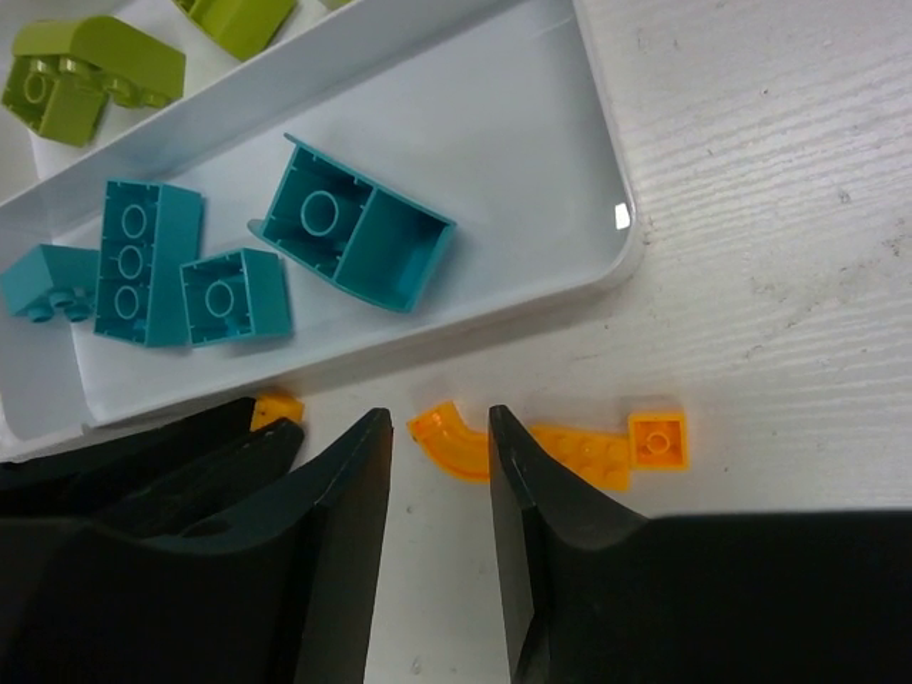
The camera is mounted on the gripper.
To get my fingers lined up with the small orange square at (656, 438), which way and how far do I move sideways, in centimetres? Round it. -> About 6 cm to the right, I think.
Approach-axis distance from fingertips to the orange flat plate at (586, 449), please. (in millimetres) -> 5 mm or so.
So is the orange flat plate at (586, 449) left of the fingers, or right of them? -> Should be right.
